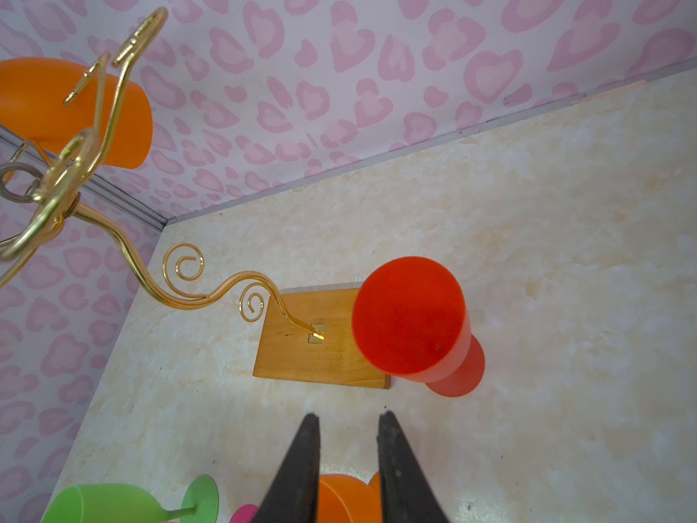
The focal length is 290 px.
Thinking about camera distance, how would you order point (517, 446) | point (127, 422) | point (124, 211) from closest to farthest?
point (517, 446)
point (127, 422)
point (124, 211)

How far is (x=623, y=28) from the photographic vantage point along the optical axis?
1.151ft

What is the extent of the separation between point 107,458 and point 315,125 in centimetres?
69.7

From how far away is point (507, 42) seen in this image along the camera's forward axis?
0.377 m

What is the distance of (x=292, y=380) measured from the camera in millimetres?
423

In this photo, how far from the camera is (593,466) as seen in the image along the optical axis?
25.1 centimetres

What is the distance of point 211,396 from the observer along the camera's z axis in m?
0.483

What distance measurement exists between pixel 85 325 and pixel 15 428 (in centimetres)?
21.6

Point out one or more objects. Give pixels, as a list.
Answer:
- red glass (411, 317)

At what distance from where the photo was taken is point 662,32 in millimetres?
349

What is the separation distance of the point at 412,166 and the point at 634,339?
341 mm

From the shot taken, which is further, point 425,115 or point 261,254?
point 261,254

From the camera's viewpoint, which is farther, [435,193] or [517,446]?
[435,193]

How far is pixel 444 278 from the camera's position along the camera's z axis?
217 millimetres

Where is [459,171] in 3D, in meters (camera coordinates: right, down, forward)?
(0.165, -0.124, 0.438)

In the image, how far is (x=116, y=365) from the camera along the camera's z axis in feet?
2.152

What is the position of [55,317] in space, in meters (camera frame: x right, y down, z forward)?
(-0.680, 0.121, 0.671)

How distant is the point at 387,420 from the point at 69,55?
2.298ft
